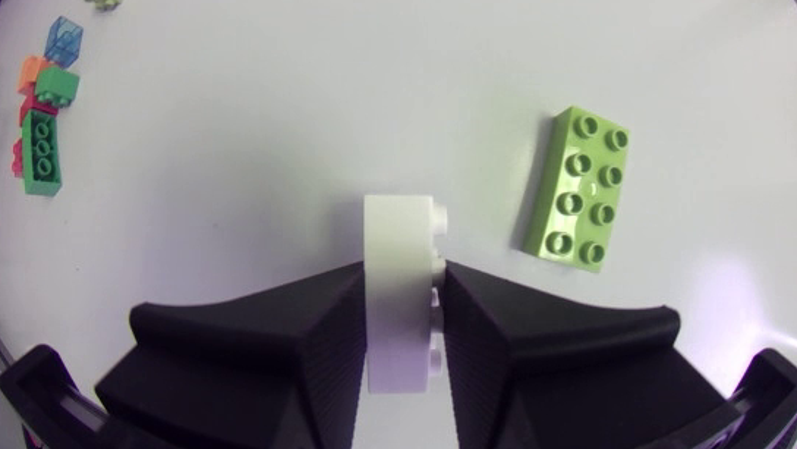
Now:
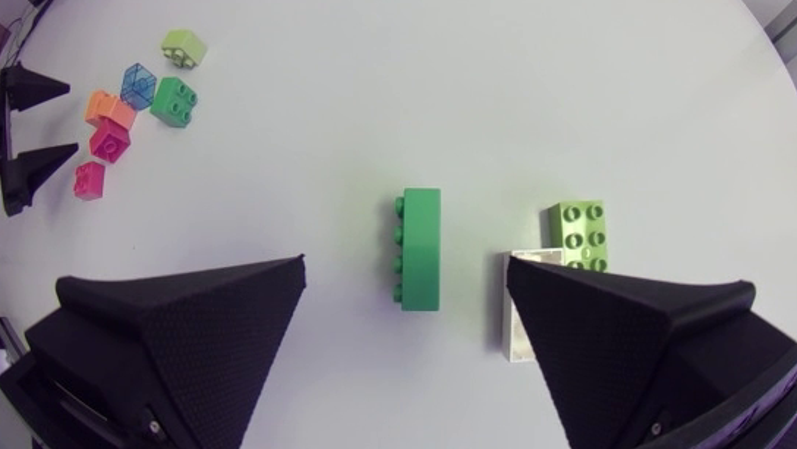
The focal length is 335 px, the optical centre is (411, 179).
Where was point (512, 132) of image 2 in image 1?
[496, 23]
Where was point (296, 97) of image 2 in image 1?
[217, 10]
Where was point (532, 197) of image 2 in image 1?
[531, 108]
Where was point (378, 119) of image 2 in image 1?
[314, 18]
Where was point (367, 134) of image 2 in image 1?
[299, 38]
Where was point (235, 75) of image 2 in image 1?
[155, 2]
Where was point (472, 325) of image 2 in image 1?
hidden
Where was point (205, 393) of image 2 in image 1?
on the gripper
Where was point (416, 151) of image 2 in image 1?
[365, 52]
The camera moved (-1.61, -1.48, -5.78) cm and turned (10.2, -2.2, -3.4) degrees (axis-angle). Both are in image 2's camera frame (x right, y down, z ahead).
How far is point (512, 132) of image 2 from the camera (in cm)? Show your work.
Match in image 1: (496, 23)
Lens distortion: too large to triangulate
Depth ≈ 21.2 cm
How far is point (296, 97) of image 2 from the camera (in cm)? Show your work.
Match in image 1: (217, 10)
Lens distortion: too large to triangulate
Depth ≈ 22.4 cm
